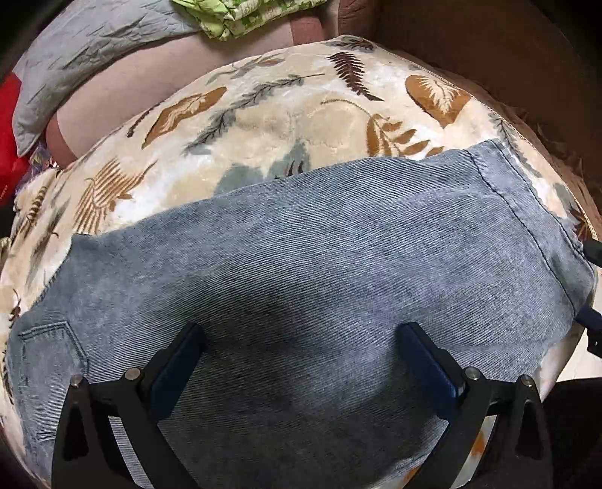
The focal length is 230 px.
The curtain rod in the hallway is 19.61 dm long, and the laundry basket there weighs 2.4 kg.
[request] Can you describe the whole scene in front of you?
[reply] A faded grey-blue denim garment is spread out over a cream fabric with a leaf print, and black gripper fingers reach in from the bottom and right edges. Behind it are pink cushion-like shapes, a grey quilted fabric and a folded green patterned cloth. There is something red at the left edge and a dark brown surface at the upper right.
[request] Next: depth of pixel column 127, row 336 minus depth of pixel column 335, row 415. I need it in centimeters. Format: JSON
[reply] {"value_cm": 3}
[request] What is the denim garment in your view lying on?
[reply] It is lying on the cream fabric with the printed design.
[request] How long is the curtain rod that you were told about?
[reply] 19.61 dm
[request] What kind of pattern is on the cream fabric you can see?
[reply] Brown and grey-green leaves
[request] In this image, which is closer: pixel column 362, row 417 or the leaf-patterned blanket near column 263, row 124? Format: JSON
[reply] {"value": "pixel column 362, row 417"}
[request] Are the camera and the pants near column 320, row 282 more than 20 cm apart? Format: JSON
[reply] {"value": false}
[request] Estimate the distance that separates pixel column 261, row 267 and the leaf-patterned blanket near column 263, row 124. I need it in centimeters. Format: JSON
[reply] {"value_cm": 15}
